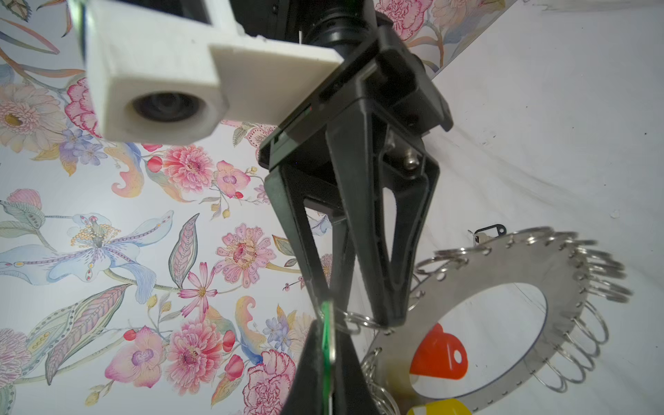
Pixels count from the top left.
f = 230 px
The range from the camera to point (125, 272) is 47.1 cm.
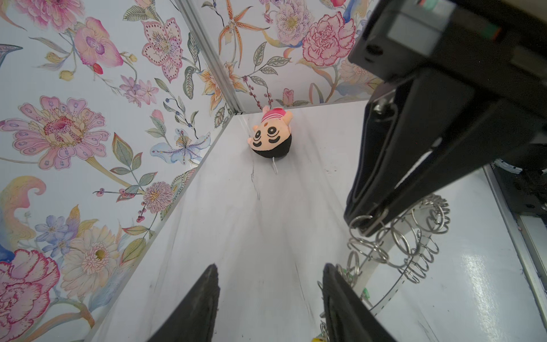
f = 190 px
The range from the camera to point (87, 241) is 44.1 cm.
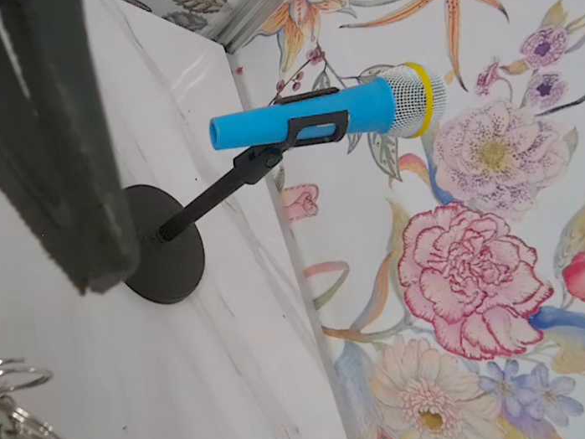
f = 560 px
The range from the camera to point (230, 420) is 50.8 cm.
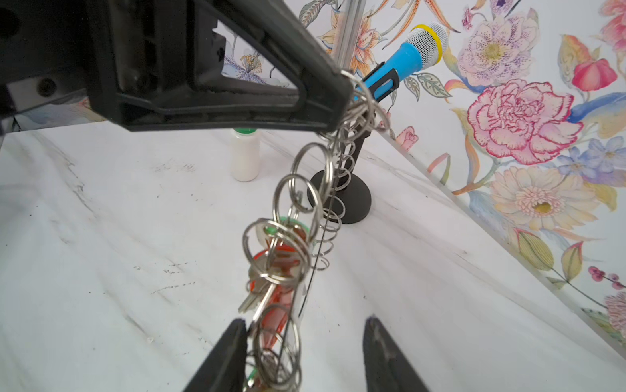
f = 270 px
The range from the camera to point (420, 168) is 63.9 cm.
